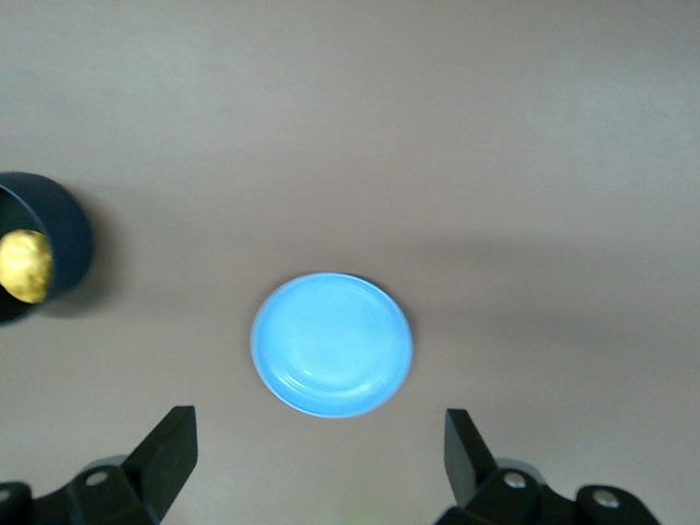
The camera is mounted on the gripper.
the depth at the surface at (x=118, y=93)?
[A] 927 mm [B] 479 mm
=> [B]
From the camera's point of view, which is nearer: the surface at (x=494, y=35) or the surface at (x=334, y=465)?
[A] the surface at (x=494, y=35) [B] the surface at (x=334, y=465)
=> [A]
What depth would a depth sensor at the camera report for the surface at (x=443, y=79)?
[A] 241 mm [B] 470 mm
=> [B]
